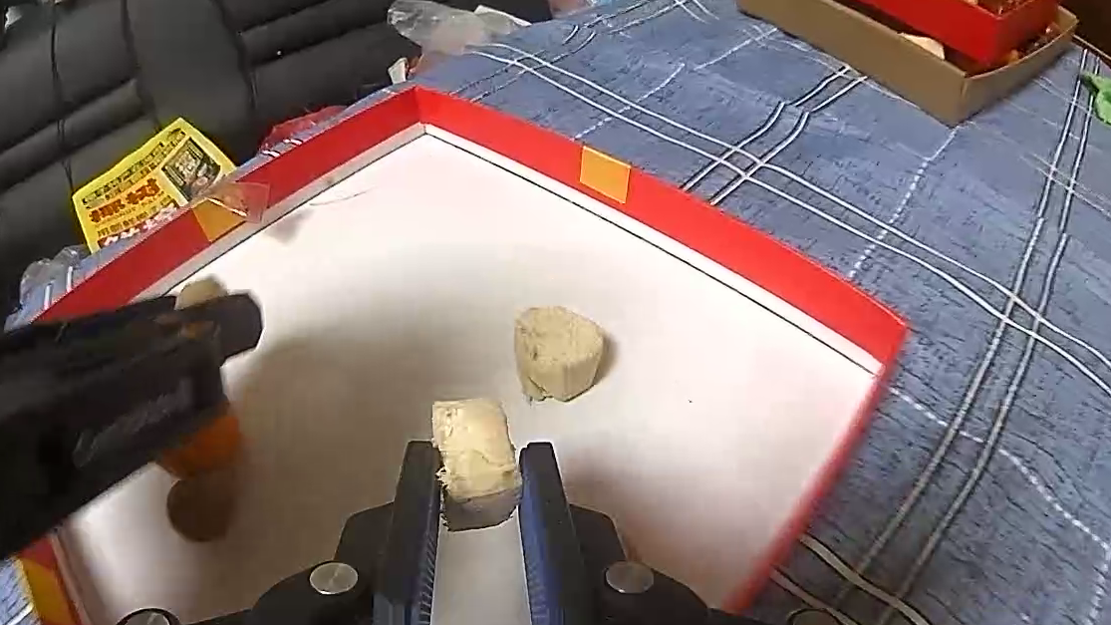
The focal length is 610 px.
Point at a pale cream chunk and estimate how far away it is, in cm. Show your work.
Location: (476, 465)
Opposite edges: (467, 400), (487, 526)
Span in pixels = √((487 − 467)² + (526 − 400)²) = 128 px
Physical span ≈ 2.6 cm
Depth = focal length × physical span ÷ span in pixels = 610 × 2.6 ÷ 128 = 12.4 cm
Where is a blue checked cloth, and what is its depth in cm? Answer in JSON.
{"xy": [930, 224], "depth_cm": 22.1}
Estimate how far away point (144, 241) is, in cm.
24.7
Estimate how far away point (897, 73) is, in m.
0.290
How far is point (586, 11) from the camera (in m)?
0.406
